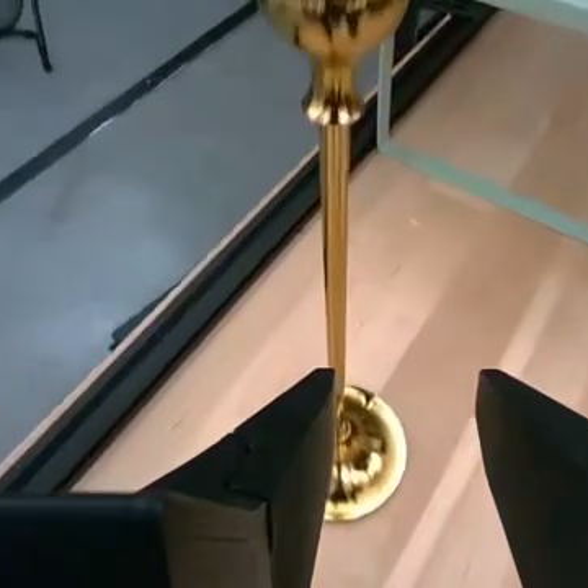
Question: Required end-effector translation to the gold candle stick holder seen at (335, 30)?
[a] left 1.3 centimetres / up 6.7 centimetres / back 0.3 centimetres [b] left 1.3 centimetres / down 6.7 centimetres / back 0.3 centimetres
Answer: [a]

